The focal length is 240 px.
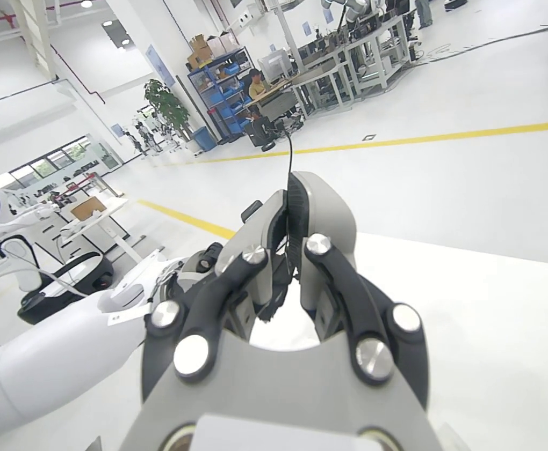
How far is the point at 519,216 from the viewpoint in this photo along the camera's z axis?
3.675 feet

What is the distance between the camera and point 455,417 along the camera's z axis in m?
0.311

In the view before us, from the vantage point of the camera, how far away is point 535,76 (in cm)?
177.6

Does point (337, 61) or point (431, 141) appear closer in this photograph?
point (431, 141)

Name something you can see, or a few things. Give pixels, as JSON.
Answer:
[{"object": "zip tie", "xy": [290, 163]}]

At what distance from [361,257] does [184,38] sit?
226.74 inches

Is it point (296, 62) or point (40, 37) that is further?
point (40, 37)

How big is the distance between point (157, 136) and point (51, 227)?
4.710 m

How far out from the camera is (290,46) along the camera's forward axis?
350.1 cm

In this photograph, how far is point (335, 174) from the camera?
2.213 metres

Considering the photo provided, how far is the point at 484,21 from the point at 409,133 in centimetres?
339.0

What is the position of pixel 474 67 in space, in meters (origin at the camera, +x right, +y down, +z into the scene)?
(2.368, -1.864, 2.436)

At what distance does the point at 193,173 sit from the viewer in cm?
461.3

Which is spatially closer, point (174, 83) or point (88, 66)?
point (174, 83)

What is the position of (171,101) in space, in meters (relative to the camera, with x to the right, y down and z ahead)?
(-2.267, -2.774, 5.019)

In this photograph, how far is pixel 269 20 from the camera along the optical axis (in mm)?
4223

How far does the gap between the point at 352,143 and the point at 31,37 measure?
24.524 ft

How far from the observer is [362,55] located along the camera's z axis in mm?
3165
